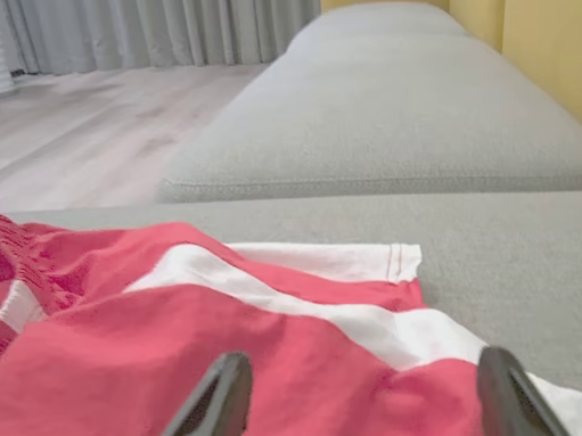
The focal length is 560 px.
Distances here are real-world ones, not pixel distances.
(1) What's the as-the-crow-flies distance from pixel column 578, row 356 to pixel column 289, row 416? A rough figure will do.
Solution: roughly 0.14 m
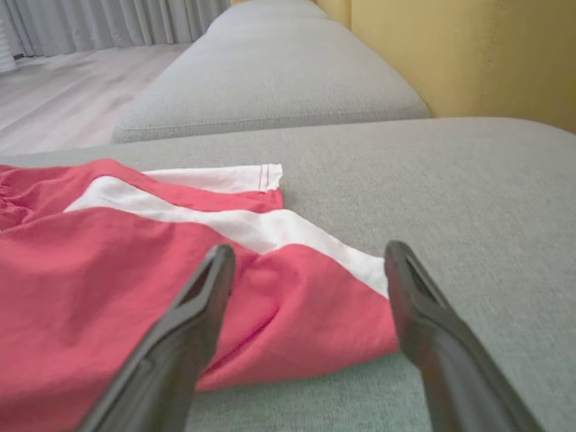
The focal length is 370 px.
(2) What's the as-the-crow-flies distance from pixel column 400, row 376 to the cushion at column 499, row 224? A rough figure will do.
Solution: roughly 0.14 m
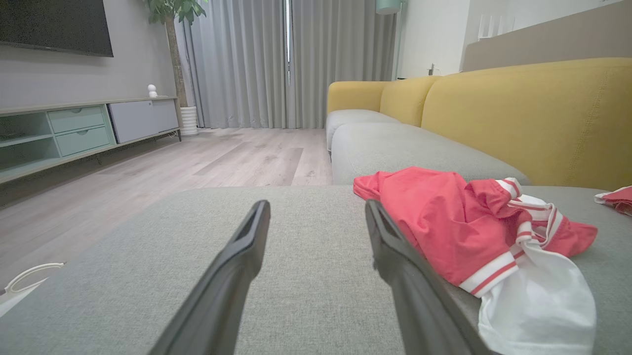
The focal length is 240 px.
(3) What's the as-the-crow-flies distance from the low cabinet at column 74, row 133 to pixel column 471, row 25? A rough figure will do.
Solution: roughly 2.81 m
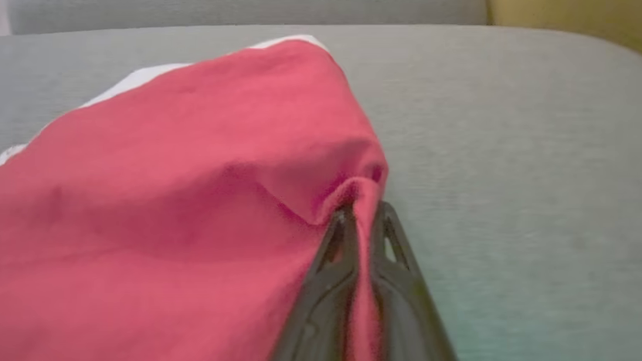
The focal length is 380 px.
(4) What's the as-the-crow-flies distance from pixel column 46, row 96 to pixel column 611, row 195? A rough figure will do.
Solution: roughly 0.34 m
